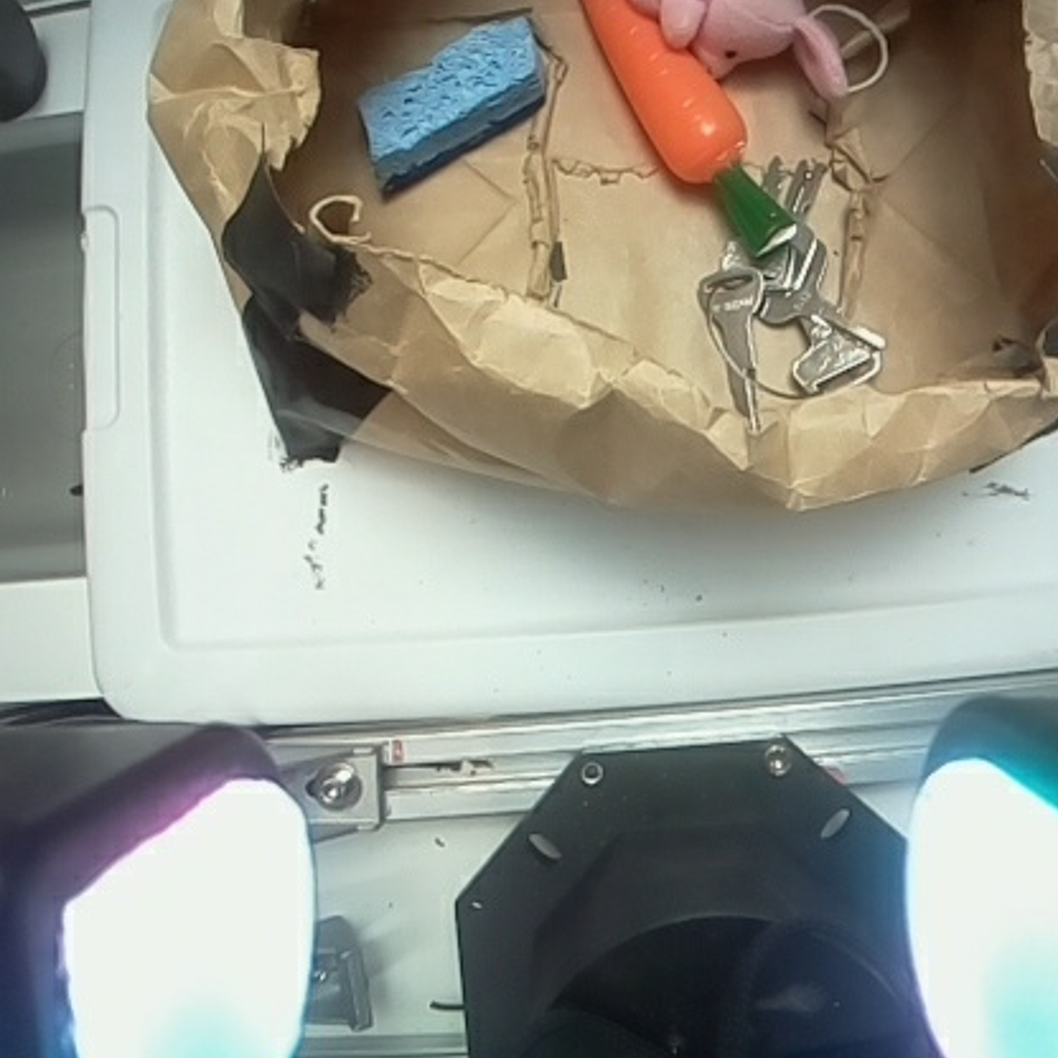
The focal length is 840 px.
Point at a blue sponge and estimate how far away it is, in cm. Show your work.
Location: (456, 95)
Edge pixels: (368, 150), (541, 47)
Apparent size = sqrt((541 - 368)**2 + (150 - 47)**2) = 201 px
Actual size ~ 7.0 cm
Depth = focal length * actual size / apparent size = 840 * 7.0 / 201 = 29.3 cm
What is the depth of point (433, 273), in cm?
19.5
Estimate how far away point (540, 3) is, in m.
0.310
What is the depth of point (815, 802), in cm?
24.9
